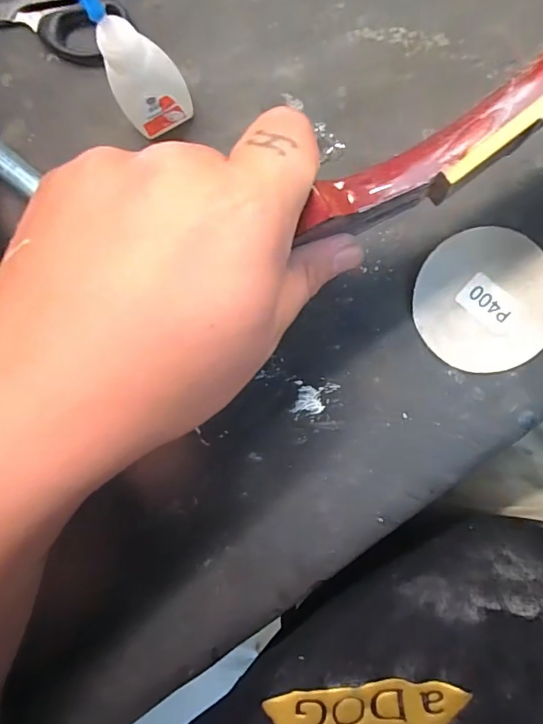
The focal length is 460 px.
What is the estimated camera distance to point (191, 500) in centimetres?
25.5

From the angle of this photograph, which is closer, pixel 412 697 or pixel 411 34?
pixel 412 697

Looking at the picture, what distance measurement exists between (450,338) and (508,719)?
17.2 cm

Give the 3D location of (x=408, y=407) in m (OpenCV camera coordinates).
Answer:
(0.073, 0.024, 0.244)

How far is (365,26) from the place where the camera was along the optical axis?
0.253 meters

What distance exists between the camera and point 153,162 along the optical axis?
14.4cm

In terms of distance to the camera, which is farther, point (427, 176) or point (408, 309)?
point (408, 309)

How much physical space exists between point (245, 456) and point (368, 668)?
0.125m

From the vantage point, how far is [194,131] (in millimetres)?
260

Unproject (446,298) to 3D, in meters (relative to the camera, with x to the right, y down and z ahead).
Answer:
(0.092, -0.033, 0.242)

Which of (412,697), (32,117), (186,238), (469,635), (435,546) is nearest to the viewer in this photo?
(186,238)

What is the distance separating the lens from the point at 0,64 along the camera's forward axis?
0.901ft

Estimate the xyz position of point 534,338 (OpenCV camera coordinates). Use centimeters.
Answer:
(13.5, -1.2, 23.5)

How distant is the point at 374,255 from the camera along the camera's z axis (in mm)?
249

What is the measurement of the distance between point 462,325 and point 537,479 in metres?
0.256

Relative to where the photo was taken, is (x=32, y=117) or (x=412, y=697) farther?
(x=32, y=117)

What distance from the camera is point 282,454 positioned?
250mm

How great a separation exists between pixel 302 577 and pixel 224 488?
6.5cm

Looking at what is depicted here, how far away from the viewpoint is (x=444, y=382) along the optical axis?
9.55 inches

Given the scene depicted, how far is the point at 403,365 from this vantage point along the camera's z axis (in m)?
0.245

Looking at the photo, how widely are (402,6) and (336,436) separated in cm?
22.9

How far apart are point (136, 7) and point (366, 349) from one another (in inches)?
8.79

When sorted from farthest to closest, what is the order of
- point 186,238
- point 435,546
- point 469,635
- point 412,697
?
point 435,546 > point 469,635 > point 412,697 > point 186,238
